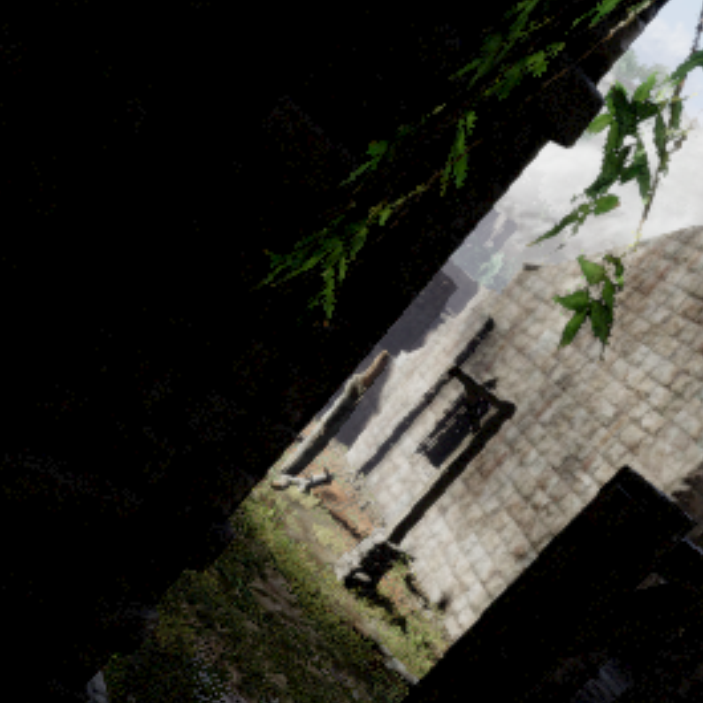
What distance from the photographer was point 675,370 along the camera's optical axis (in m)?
17.6

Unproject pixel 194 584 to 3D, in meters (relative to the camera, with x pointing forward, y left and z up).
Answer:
(12.33, 2.31, -3.49)

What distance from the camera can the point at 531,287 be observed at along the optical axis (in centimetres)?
2376

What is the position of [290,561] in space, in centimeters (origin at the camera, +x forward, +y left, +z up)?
(1530, 112, -388)

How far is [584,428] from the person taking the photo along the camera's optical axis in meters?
18.8

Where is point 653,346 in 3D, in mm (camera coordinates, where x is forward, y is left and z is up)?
(18568, -6575, 34)

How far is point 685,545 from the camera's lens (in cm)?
375

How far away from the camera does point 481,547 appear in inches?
753

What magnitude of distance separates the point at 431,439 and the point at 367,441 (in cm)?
240

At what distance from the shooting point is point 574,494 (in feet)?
58.4

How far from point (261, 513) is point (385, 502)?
8.09 meters

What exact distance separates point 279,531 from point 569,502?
20.2 ft

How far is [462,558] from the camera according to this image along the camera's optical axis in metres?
19.4

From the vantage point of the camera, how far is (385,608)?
16.6 meters

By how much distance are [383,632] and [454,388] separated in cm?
972

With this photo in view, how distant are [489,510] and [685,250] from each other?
7435mm

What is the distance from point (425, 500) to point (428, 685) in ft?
41.0

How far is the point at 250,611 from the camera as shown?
12.7m
